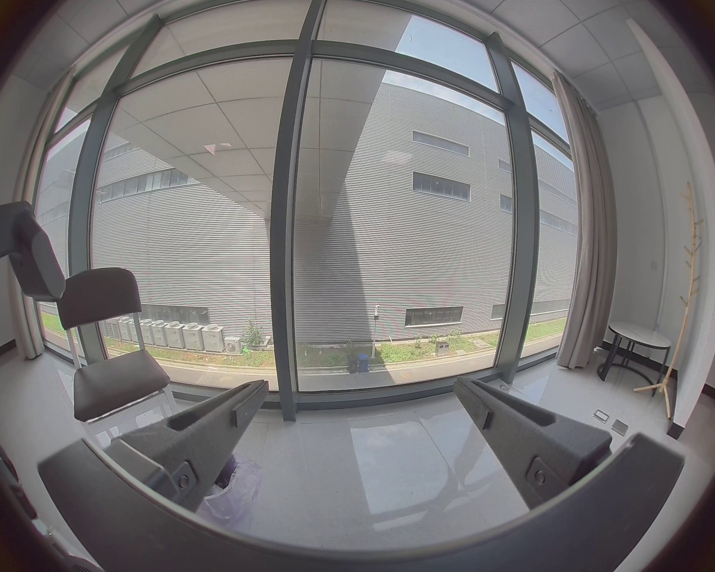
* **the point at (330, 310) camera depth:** 99 centimetres
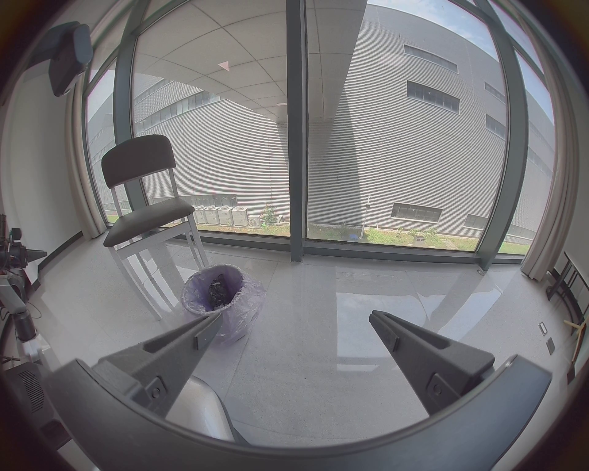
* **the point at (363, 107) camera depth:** 62 centimetres
